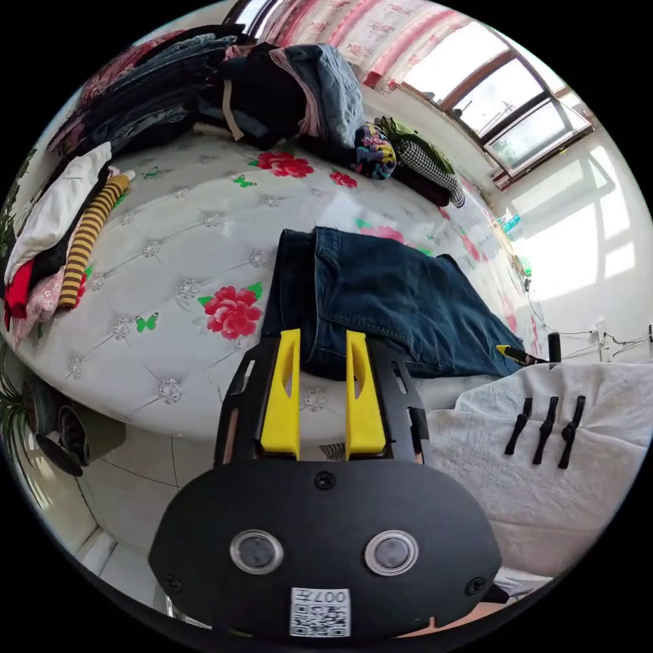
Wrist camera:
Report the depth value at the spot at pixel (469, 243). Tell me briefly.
Roughly 59.9 centimetres from the viewpoint.

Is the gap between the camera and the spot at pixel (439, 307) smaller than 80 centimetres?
Yes.

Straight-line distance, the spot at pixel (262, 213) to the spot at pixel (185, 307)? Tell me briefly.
19.8 centimetres or so.

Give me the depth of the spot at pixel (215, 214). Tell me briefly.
The depth is 24.8 centimetres.

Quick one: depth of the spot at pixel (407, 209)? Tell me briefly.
Somewhere near 45.6 centimetres.

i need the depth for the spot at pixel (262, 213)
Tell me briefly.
27.9 centimetres or so.

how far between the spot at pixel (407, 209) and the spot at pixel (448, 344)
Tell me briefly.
Estimated: 39.8 centimetres.

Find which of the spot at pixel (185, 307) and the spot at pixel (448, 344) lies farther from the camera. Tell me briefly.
The spot at pixel (448, 344) is further away.

